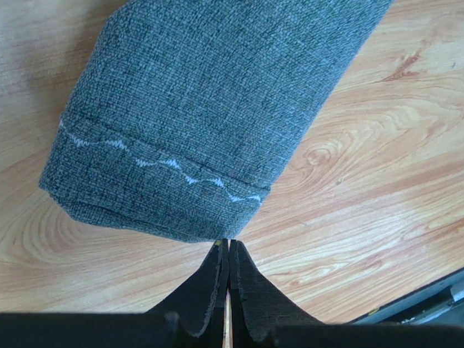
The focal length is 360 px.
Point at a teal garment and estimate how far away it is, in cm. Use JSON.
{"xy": [211, 74], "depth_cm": 12.8}
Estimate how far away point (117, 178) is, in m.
0.126
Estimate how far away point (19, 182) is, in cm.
14.1
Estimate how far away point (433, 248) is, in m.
0.296
